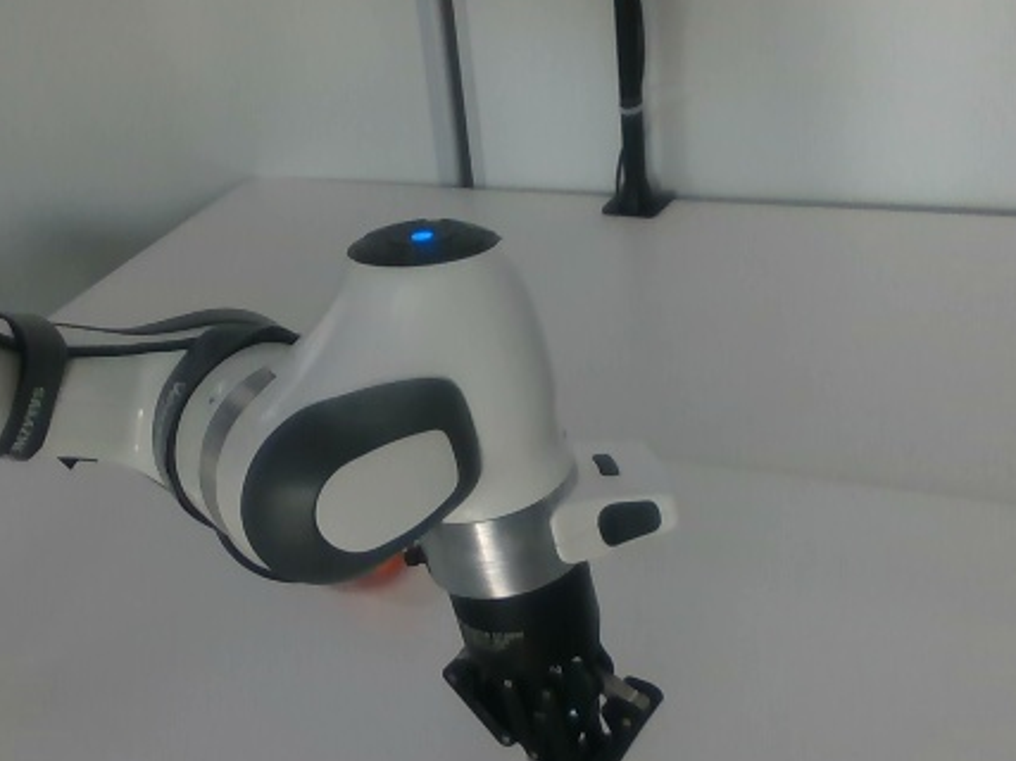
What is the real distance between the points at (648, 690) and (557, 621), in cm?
7.0
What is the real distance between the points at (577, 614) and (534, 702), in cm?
7.7
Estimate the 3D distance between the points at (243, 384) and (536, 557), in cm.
16.6
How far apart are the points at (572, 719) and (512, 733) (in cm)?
5.4
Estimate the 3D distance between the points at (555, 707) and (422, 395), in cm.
21.9
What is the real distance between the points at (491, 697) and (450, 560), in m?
0.146
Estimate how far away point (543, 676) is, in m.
0.768
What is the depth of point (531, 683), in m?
0.778
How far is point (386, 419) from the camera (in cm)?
61.5
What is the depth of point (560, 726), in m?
0.775
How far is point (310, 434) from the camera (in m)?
0.605
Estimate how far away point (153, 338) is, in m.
0.690
